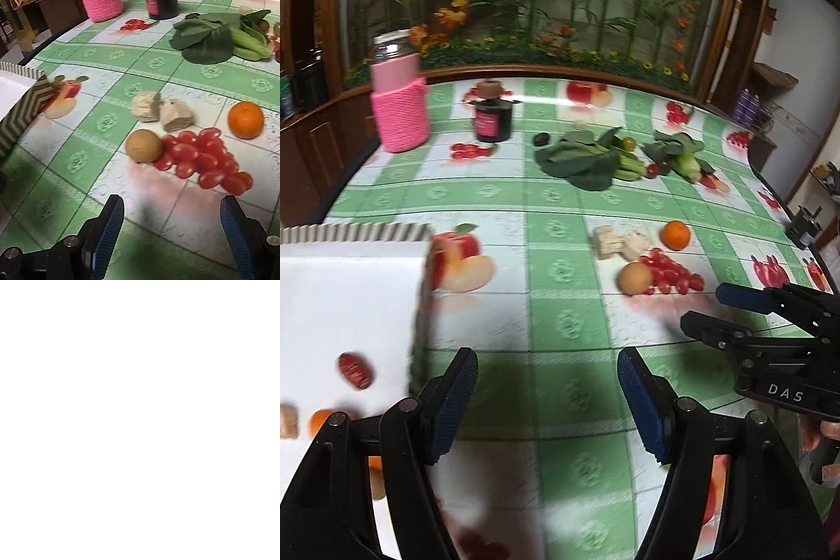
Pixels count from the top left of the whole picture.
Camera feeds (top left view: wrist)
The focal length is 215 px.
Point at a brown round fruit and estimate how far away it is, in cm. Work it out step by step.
Pixel: (144, 145)
Edge pixels: (124, 146), (163, 146)
Size in the image = 163 - 124 = 39 px
Physical size ≈ 3.0 cm
Distance from the camera = focal length × physical size / size in the image = 215 × 3.0 / 39 = 16.5 cm
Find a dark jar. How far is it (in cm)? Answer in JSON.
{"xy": [162, 0], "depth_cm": 30.5}
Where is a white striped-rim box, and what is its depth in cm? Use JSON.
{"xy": [22, 110], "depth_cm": 20.4}
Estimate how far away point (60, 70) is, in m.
0.284
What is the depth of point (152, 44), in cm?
28.2
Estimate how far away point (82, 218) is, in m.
0.150
